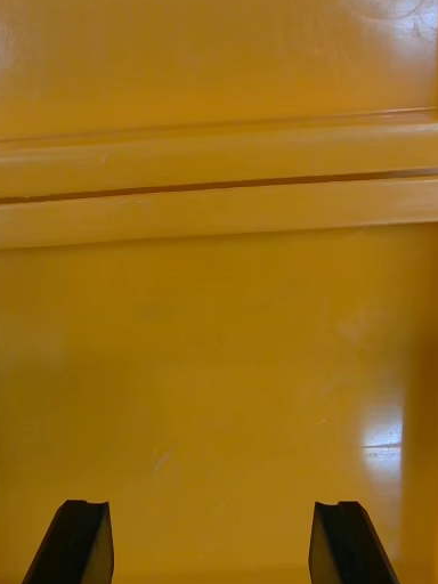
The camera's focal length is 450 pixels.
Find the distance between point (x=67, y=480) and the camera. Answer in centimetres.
26.1 cm

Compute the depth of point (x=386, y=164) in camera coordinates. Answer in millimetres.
145 mm

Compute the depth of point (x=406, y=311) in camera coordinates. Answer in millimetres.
228 mm

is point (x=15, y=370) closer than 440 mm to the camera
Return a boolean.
True

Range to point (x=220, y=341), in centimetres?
23.3 cm

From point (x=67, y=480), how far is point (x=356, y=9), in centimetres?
28.1 cm

